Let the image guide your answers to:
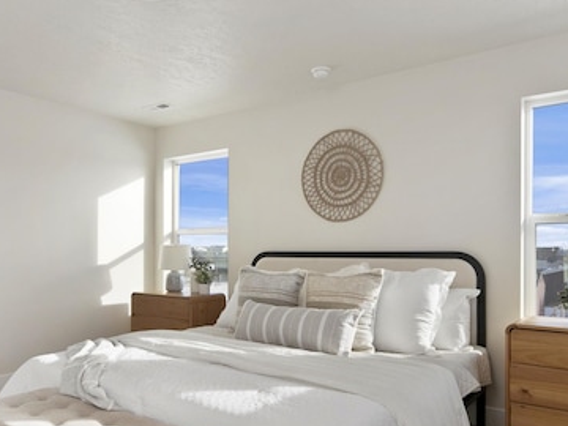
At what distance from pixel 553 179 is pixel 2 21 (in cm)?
346

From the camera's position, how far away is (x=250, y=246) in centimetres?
458

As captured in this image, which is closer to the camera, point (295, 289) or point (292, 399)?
point (292, 399)

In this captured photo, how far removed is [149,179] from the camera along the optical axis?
5303mm

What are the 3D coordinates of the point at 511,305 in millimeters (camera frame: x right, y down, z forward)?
(1449, 598, 3261)

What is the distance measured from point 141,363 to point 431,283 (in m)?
1.79

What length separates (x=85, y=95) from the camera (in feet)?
13.9

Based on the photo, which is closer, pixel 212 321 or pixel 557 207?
pixel 557 207

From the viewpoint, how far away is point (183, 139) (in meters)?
5.16

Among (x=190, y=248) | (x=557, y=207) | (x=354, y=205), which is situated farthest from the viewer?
(x=190, y=248)

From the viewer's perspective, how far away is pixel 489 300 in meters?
3.34

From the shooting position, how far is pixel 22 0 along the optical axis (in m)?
2.65

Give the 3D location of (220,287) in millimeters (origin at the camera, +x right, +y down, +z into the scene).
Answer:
(-638, 749, 4910)

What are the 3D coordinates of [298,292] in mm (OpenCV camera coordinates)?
(95, 537, 3335)

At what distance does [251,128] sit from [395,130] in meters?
1.40

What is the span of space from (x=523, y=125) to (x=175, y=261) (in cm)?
299

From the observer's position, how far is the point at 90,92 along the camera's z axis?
4169 millimetres

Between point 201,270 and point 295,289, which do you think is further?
point 201,270

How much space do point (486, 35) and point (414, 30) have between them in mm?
467

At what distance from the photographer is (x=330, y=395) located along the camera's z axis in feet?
6.35

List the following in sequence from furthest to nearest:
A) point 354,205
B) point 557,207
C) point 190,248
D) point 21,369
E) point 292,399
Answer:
point 190,248, point 354,205, point 557,207, point 21,369, point 292,399

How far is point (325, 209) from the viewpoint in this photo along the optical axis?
4.12m

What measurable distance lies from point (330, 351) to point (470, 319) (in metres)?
1.13
